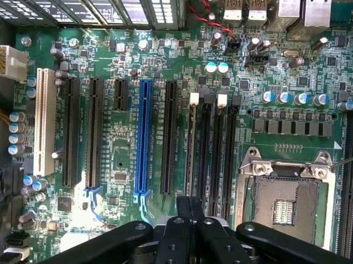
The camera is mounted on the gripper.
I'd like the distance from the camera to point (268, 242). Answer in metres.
About 0.094 m.
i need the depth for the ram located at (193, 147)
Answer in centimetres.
About 19.2 cm.
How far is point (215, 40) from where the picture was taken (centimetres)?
About 18.3 cm.
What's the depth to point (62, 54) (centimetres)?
About 19.5 cm.
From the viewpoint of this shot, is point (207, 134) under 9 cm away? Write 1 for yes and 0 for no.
0
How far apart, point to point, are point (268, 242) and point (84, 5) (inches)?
About 6.9 in.
